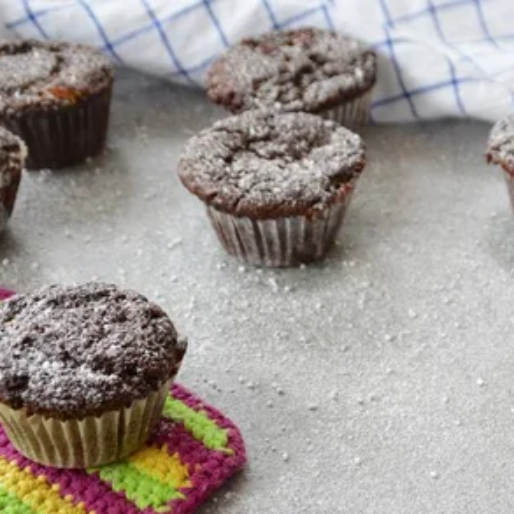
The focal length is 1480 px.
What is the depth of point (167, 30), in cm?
75.6
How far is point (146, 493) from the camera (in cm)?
53.9
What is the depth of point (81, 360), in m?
0.531
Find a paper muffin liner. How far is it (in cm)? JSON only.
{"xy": [81, 432], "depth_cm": 52.7}
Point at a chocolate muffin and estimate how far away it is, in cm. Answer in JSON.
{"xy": [76, 371], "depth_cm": 52.7}
